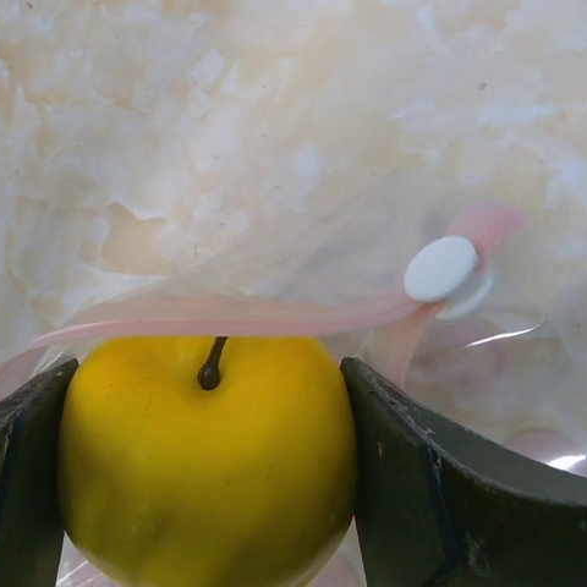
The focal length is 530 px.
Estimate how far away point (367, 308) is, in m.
0.185
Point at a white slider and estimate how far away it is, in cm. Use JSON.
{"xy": [444, 278], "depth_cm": 17.7}
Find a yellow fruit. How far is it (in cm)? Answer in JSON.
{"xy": [206, 476], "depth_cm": 10.0}
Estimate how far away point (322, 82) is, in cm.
20.4
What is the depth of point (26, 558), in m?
0.100
